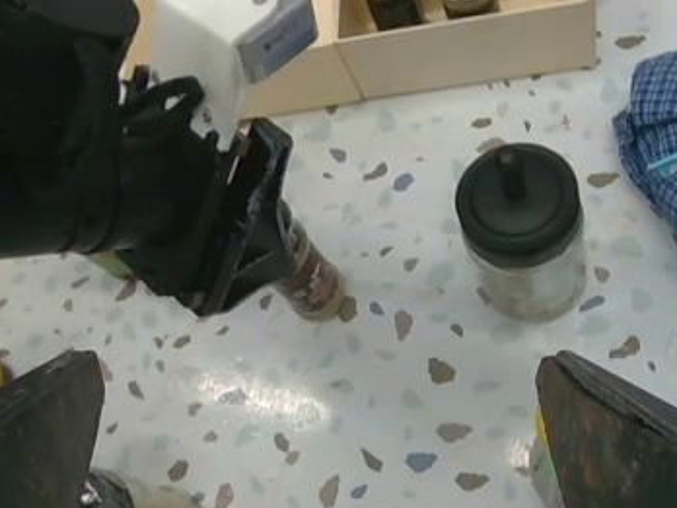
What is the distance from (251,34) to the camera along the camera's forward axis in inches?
12.01

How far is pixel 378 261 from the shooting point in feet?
1.718

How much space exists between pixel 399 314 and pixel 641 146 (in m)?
0.181

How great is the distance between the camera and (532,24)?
49.4cm

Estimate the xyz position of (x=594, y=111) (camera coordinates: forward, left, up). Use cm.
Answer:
(51.8, -17.1, 9.5)

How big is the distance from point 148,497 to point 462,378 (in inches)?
7.86

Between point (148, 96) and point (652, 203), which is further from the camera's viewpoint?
point (652, 203)

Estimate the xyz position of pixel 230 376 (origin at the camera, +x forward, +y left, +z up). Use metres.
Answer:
(0.522, 0.074, -0.084)

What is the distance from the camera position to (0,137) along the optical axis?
0.836 feet

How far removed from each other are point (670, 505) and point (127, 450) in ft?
1.578

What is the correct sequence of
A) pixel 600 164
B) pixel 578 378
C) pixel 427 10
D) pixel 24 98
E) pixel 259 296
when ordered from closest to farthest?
pixel 578 378, pixel 24 98, pixel 600 164, pixel 259 296, pixel 427 10

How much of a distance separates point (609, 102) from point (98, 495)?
1.319 feet

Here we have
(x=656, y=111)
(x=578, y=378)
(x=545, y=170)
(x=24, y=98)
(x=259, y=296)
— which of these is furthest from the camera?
(x=259, y=296)

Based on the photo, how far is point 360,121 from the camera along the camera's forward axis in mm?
575

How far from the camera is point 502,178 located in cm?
37.2

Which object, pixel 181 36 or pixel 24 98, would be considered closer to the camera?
pixel 24 98

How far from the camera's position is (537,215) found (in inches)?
15.02

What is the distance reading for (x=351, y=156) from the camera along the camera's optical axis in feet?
1.852

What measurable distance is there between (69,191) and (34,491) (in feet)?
0.640

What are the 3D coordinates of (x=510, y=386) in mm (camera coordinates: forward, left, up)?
(462, -104, -80)

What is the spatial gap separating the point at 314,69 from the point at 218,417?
0.824 feet

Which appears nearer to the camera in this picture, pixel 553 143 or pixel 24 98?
pixel 24 98

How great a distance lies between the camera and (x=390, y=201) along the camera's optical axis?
53.9cm
